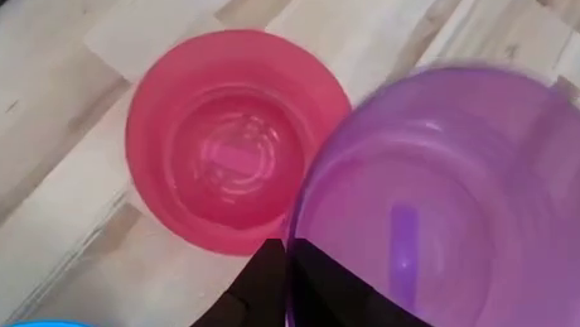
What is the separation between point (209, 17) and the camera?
26.8cm

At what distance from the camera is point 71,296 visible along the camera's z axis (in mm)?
209

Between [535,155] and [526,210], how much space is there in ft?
0.062

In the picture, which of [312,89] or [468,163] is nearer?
[468,163]

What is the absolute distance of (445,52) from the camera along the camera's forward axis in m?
0.300

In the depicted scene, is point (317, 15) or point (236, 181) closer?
point (236, 181)

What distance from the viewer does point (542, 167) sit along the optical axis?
0.480 ft

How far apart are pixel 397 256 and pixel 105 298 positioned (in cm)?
16.0

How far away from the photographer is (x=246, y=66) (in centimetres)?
24.1

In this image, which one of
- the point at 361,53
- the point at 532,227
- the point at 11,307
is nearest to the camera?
the point at 532,227

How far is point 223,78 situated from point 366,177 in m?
0.136

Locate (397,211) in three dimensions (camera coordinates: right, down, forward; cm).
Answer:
(3.7, 1.7, 14.5)

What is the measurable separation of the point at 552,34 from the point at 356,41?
0.153 metres

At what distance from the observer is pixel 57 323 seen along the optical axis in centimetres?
16.4

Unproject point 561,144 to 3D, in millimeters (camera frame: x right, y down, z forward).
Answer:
(90, -6, 145)

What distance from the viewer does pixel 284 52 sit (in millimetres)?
230

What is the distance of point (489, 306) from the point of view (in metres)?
0.145

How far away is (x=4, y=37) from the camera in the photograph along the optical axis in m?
0.236

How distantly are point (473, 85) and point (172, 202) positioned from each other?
0.521 ft

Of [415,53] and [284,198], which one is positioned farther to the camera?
[415,53]

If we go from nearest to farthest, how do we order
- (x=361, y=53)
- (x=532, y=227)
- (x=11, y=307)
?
(x=532, y=227) → (x=11, y=307) → (x=361, y=53)

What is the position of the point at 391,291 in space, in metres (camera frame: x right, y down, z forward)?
(0.035, 0.044, 0.142)

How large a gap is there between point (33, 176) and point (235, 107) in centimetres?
12.3
